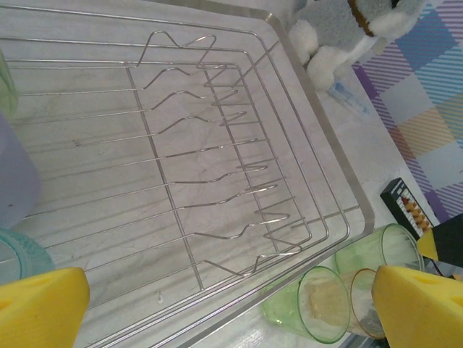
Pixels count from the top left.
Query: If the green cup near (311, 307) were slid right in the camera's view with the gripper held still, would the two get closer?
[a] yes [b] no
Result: b
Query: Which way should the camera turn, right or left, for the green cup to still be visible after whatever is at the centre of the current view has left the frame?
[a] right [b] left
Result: a
